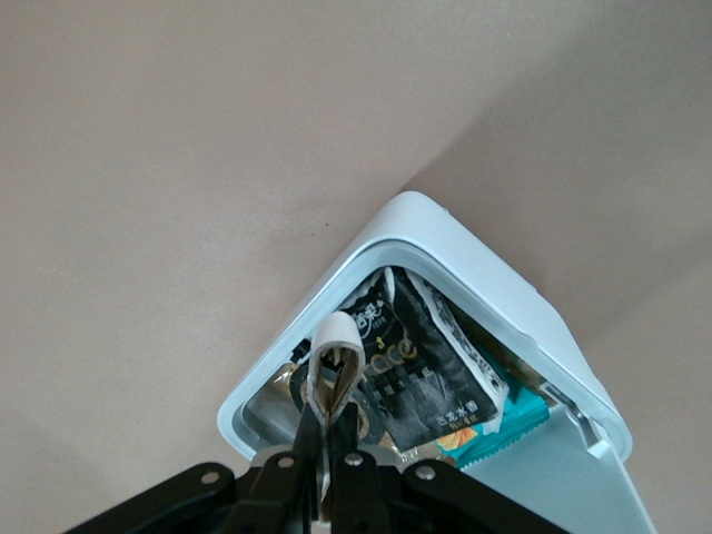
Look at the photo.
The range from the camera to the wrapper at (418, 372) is 0.19 metres.
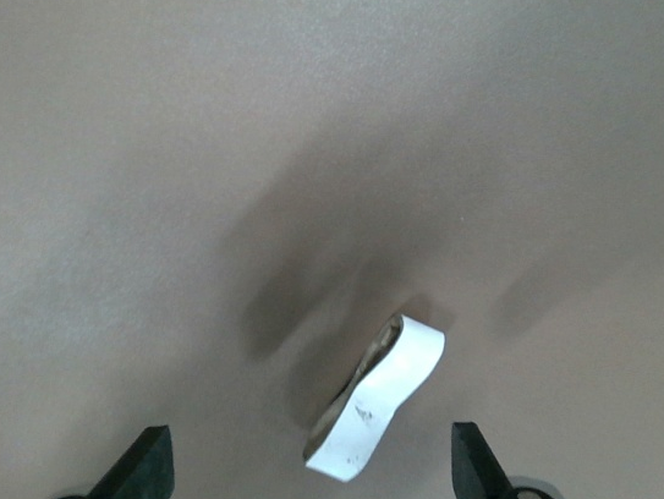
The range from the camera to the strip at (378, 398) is 0.17 metres.
